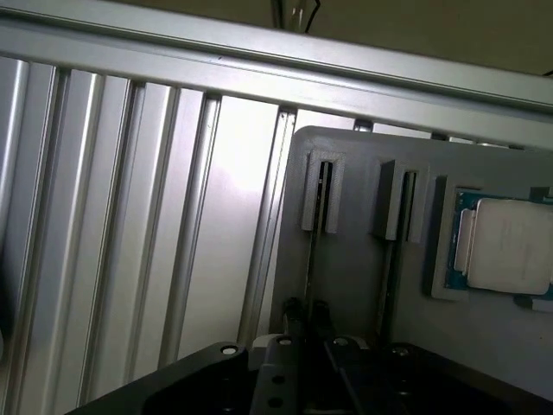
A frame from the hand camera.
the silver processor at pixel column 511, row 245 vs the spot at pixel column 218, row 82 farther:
the spot at pixel column 218, row 82
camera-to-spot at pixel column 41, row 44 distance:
18 cm
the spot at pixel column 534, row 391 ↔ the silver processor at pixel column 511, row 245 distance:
8 cm
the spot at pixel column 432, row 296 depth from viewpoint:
16 cm
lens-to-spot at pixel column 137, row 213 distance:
18 cm
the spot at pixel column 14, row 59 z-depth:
18 cm
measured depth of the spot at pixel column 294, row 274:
17 cm
